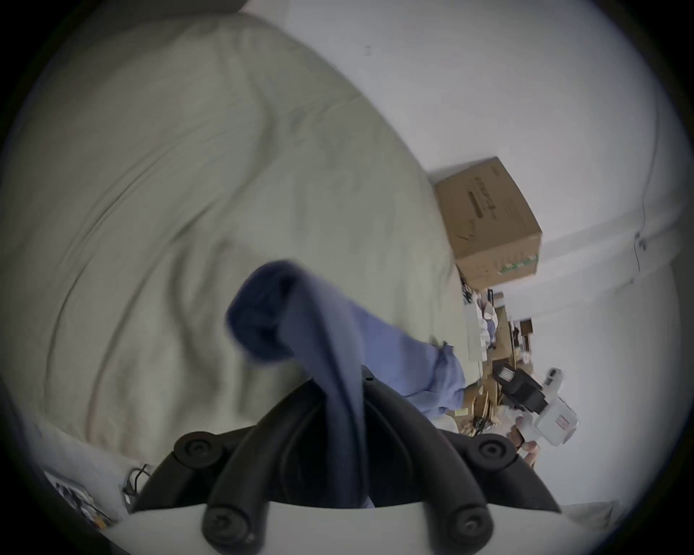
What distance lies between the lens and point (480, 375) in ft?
3.091

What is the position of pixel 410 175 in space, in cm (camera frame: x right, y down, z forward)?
(25.9, -42.5, 75.4)

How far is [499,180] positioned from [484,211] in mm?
252

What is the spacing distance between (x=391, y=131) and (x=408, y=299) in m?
0.861

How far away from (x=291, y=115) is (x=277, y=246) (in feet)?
0.858

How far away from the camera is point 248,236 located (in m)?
0.186

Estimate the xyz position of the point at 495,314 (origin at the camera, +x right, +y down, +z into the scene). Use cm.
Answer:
(101.2, 24.6, 116.4)

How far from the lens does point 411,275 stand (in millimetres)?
456

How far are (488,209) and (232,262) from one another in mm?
1185

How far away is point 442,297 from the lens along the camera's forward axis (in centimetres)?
60.9

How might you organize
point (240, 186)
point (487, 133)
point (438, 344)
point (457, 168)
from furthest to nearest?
point (457, 168) > point (487, 133) > point (438, 344) > point (240, 186)

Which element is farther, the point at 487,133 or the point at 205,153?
the point at 487,133

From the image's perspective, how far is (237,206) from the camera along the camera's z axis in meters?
0.182

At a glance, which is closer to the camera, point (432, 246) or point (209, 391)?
point (209, 391)

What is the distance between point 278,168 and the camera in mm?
234

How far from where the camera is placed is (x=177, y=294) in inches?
4.91

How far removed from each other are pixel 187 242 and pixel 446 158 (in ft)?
4.446

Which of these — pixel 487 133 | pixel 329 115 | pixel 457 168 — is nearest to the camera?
pixel 329 115

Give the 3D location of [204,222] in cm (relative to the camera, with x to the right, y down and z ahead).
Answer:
(-13.0, -5.1, 15.3)

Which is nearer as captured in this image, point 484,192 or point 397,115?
point 397,115

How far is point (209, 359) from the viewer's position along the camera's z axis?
0.437 feet

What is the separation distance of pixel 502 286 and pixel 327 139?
3.263m

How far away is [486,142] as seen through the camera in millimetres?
855
